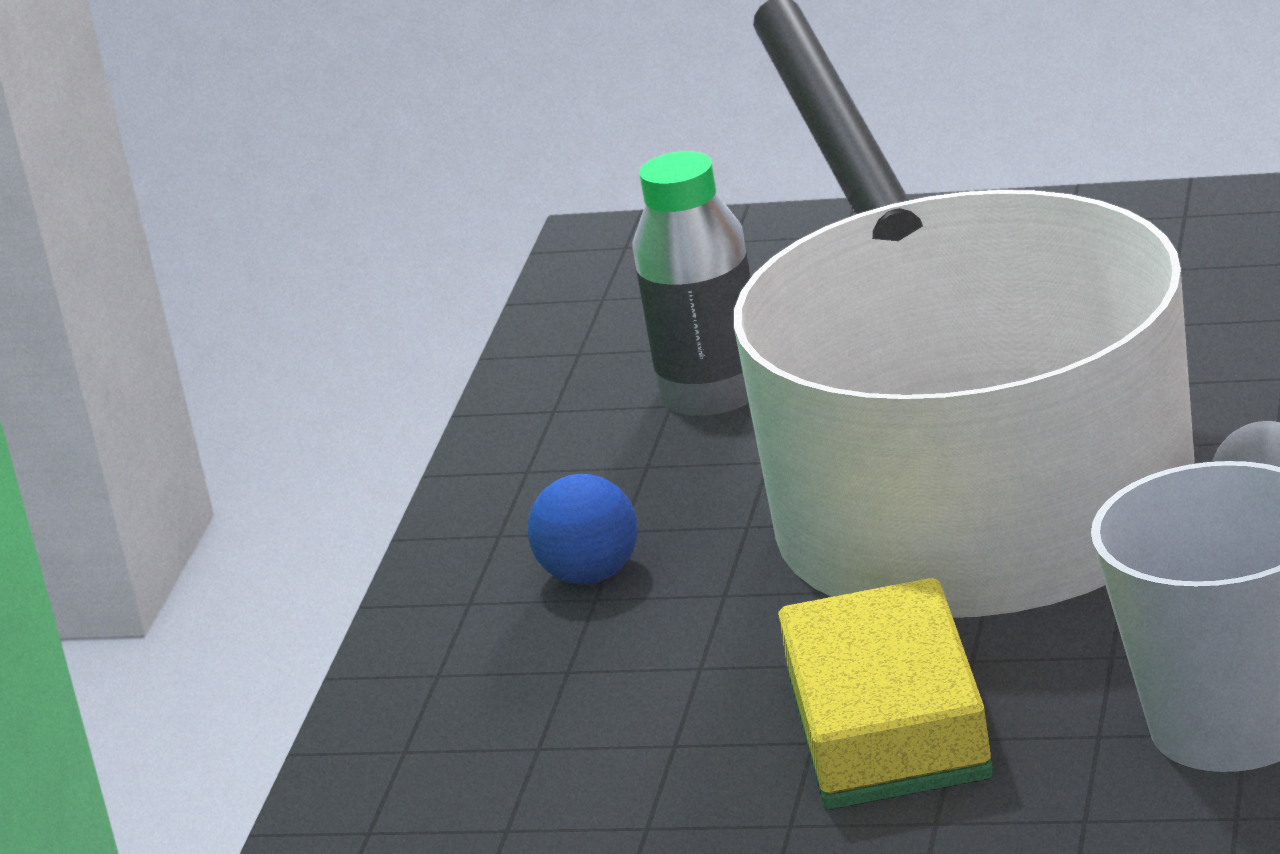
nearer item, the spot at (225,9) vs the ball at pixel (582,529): the ball at pixel (582,529)
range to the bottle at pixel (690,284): 1.56 m
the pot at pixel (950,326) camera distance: 1.54 m
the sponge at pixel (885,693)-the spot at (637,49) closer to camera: the sponge at pixel (885,693)
